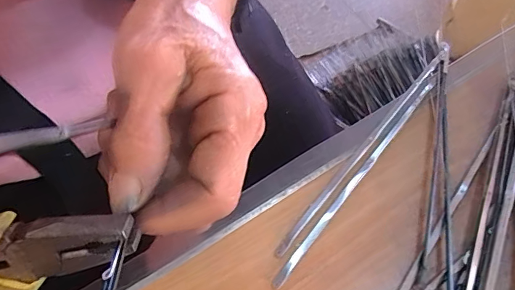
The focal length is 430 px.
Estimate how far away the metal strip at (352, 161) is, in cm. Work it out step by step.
Endpoints: (449, 47), (279, 257)
Actual size ≈ 17.1 cm
Size in pixels = √((449 − 279)² + (257 − 47)²) = 270 px
Distance = focal length × actual size ÷ size in pixels = 430 × 17.1 ÷ 270 = 27.2 cm
